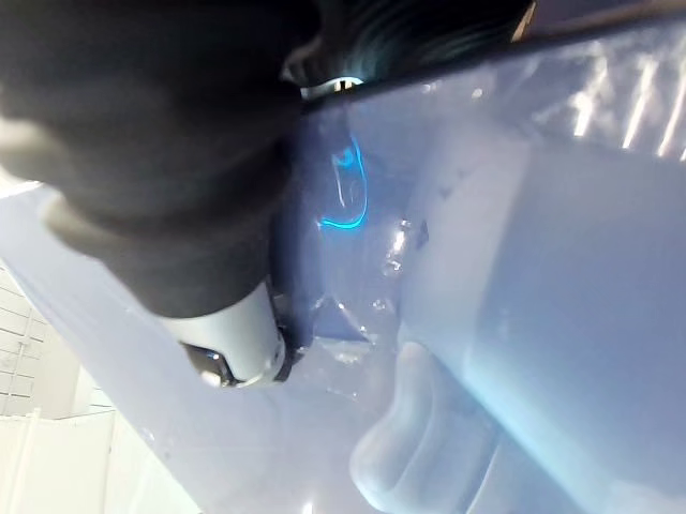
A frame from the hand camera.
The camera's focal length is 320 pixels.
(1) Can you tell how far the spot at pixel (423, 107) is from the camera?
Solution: 107 mm
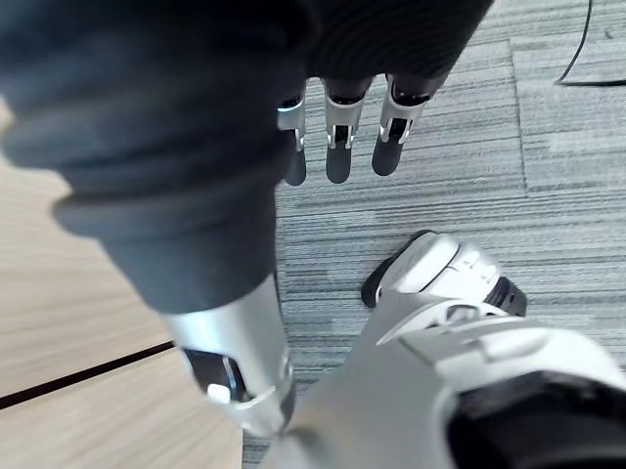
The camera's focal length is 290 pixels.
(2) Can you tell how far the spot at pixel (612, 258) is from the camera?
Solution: 509 mm
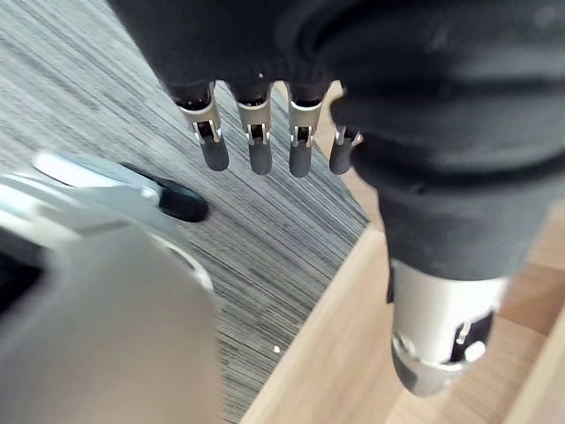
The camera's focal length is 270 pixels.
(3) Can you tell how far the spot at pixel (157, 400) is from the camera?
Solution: 112 mm
